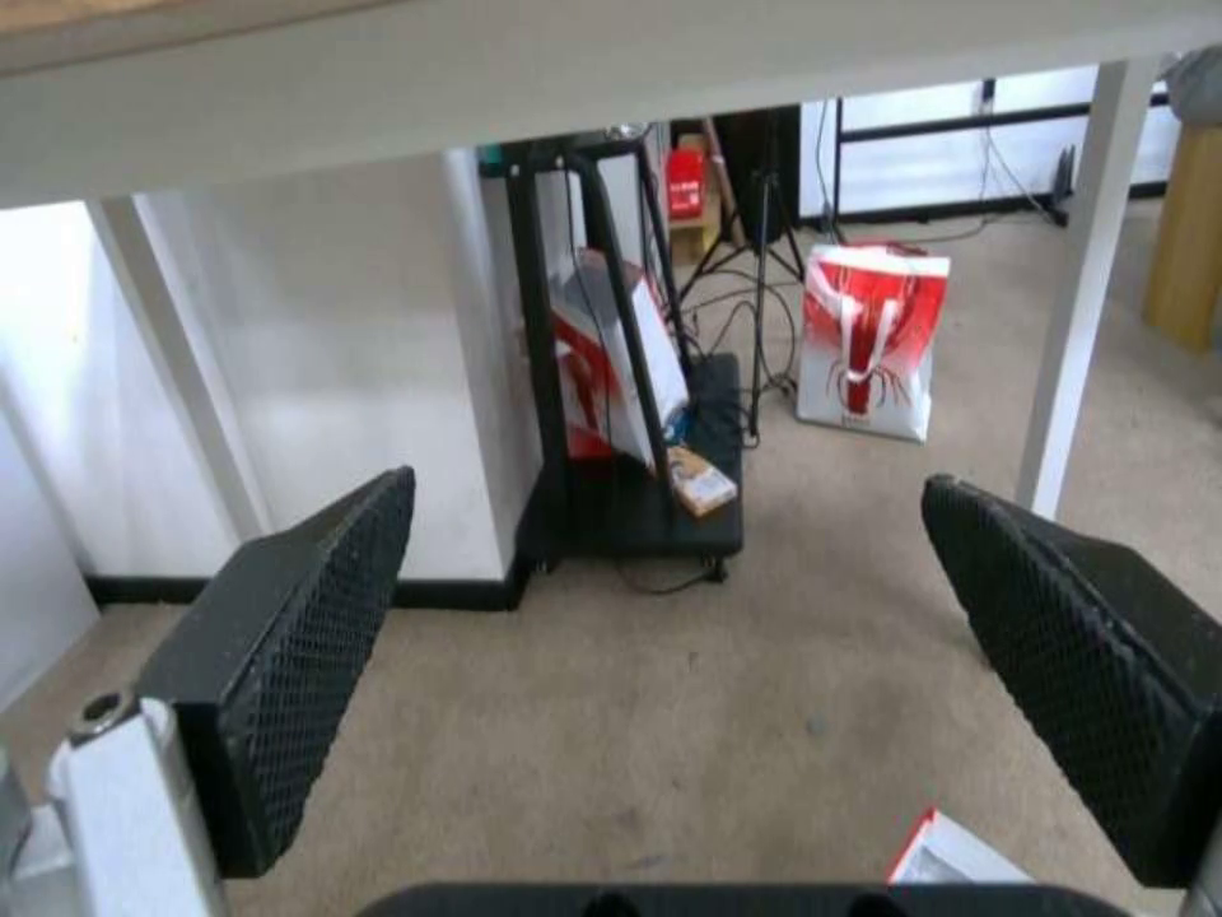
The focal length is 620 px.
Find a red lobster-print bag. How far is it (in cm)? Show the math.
Location: (873, 336)
Endpoints: (802, 329), (933, 347)
Size in pixels = √((933 - 802)² + (347 - 329)²) = 132 px
Real size ≈ 26.9 cm
Distance = focal length · real size / size in pixels = 620 · 26.9 / 132 = 126.3 cm
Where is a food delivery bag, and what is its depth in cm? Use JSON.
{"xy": [950, 857], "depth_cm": 43.4}
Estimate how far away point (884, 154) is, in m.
2.624
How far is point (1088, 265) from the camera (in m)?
0.659
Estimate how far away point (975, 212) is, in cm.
265.9
